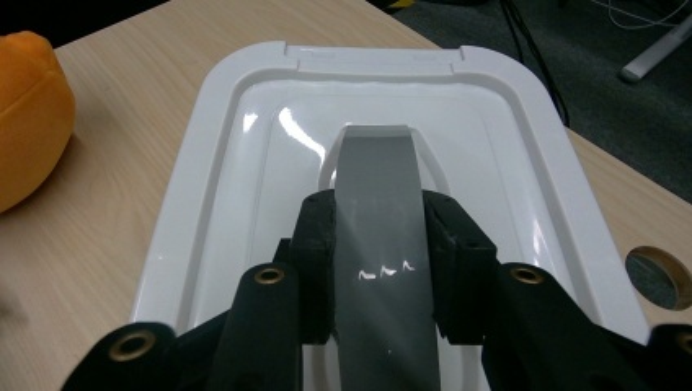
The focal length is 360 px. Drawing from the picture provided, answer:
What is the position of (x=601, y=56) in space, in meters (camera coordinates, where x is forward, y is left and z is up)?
(1.388, -1.010, 0.550)

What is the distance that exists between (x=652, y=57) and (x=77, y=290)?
1839mm

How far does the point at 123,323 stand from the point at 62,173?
0.483 ft

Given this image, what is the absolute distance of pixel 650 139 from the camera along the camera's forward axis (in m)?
1.185

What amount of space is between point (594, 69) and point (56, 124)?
165.3cm

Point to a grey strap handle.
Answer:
(379,188)

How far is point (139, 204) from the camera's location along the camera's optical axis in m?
0.281

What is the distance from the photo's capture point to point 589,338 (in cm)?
5.6

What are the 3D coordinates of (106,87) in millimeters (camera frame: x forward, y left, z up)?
(344, 233, 106)

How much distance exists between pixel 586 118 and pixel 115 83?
138.9 cm

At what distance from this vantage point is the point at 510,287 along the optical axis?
0.227 ft

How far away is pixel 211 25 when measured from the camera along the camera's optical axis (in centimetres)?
39.6

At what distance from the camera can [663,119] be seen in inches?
48.40

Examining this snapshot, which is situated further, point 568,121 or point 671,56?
point 671,56

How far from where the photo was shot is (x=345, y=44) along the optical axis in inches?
15.33

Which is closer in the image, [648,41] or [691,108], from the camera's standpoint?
[691,108]

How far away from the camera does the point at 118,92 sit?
34.1 cm

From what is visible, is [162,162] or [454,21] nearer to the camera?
[162,162]
